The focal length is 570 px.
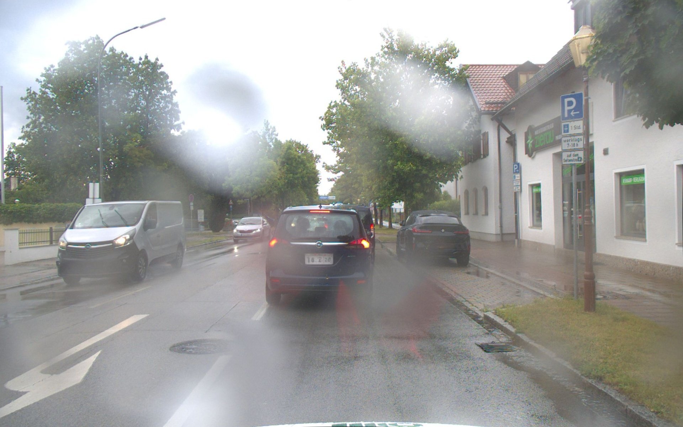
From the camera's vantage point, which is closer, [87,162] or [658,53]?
[658,53]

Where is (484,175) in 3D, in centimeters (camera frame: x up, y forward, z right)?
(174, 3056, 732)

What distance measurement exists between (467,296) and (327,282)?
10.8ft

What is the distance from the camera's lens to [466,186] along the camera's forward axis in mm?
35747

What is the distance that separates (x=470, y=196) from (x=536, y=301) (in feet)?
82.2

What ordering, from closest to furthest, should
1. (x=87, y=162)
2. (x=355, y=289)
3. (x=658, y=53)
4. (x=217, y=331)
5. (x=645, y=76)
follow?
(x=658, y=53) < (x=645, y=76) < (x=217, y=331) < (x=355, y=289) < (x=87, y=162)

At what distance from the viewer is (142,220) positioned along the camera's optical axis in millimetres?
15478

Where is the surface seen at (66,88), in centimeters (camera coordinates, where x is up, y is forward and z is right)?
(621, 3071, -1500)

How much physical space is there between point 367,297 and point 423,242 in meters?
8.21

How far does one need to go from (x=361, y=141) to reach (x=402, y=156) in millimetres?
2162

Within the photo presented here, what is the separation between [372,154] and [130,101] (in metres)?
13.6

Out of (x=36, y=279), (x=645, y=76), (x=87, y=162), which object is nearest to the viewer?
(x=36, y=279)

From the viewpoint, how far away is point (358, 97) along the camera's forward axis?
29857 mm

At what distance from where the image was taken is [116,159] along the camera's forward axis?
30934 millimetres

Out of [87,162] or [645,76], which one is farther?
[87,162]

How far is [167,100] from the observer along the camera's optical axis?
3362 centimetres

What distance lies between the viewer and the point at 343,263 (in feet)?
29.4

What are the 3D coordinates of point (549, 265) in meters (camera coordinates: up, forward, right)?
(-0.89, 9.73, 3.43)

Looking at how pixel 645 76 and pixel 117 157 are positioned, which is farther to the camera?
pixel 117 157

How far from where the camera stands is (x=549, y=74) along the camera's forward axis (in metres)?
9.60

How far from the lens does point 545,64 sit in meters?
9.55

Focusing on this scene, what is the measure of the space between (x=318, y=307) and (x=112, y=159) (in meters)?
24.8

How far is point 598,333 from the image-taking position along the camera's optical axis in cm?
690
